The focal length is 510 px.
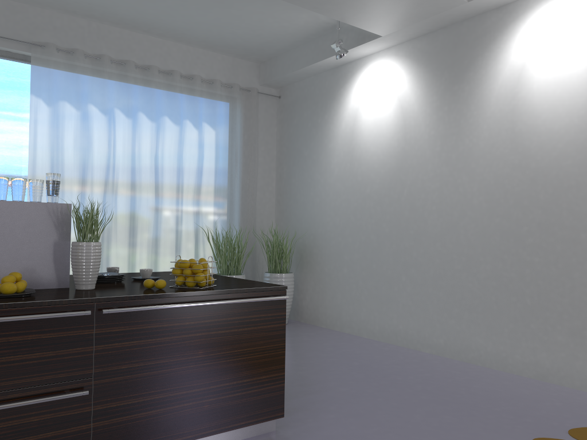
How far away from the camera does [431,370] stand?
4.39 meters

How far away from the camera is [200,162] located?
6.42 meters

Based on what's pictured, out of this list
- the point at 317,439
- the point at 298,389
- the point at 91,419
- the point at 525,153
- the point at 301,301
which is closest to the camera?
the point at 91,419

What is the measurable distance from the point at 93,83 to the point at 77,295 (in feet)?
13.1

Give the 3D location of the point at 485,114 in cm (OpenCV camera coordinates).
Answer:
(174, -95, 459)

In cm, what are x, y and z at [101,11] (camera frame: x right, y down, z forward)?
(-206, -223, 545)

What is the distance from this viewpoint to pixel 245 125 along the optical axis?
6.86m

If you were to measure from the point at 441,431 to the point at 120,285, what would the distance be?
2.07 metres

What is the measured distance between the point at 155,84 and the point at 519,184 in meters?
4.16

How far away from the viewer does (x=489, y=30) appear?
459cm

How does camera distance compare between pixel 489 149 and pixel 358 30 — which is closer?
pixel 489 149

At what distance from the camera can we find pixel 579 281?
3.91 meters

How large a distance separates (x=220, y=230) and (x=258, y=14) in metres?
2.69

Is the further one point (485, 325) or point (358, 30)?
point (358, 30)

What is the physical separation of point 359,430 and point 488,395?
1266 mm

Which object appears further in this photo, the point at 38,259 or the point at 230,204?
the point at 230,204

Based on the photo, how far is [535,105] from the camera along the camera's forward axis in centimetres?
423

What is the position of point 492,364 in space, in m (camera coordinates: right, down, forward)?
(1.75, 1.27, 4.47)

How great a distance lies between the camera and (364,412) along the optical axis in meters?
3.33

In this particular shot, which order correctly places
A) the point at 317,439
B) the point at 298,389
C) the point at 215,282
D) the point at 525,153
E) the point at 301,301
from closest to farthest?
the point at 317,439 < the point at 215,282 < the point at 298,389 < the point at 525,153 < the point at 301,301

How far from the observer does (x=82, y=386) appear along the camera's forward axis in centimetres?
228

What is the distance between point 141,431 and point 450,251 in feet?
11.0

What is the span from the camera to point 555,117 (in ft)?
13.4
